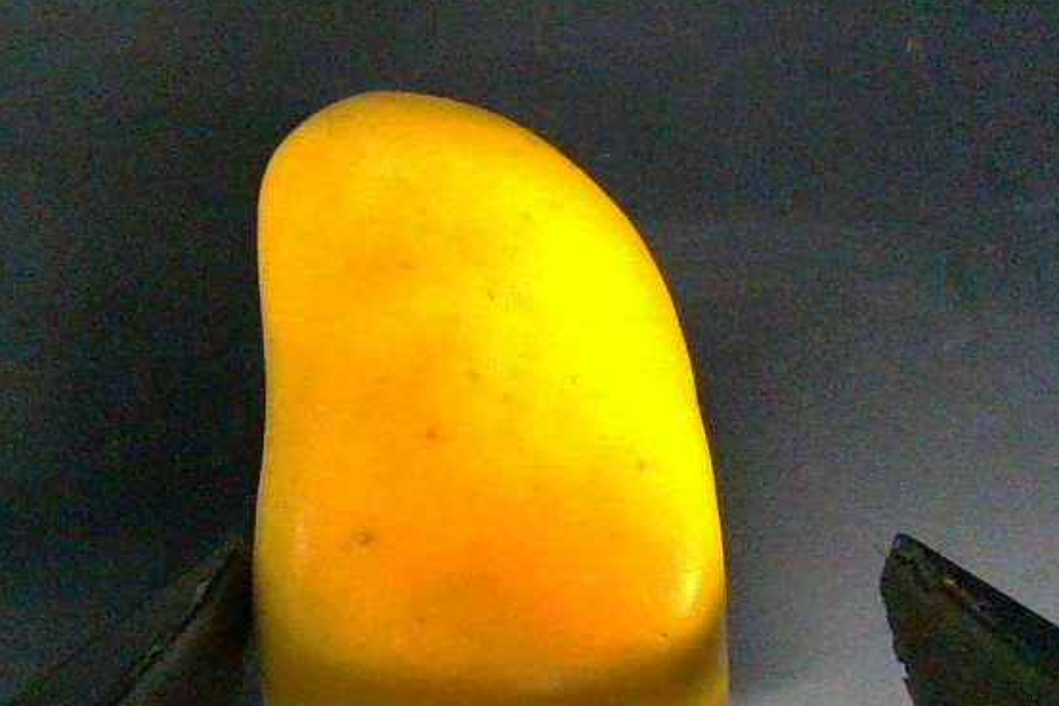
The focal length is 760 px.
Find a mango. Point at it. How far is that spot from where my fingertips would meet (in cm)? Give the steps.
Where the fingertips would meet: pixel (548, 553), depth ≈ 10.0 cm
Mango: pixel (488, 469), depth ≈ 7.9 cm
Ahead = object depth - fingertip depth = 7.9 - 10.0 = -2.1 cm
Right of the fingertips ≈ -0.8 cm
Down from the fingertips ≈ -1.3 cm
Straight-line distance = √(ahead² + right² + down²) = √((-2.1)² + (-0.8)² + (-1.3)²) = 2.6 cm
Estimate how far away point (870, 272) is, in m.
0.147
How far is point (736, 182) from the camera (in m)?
0.147
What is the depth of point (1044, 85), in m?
0.155
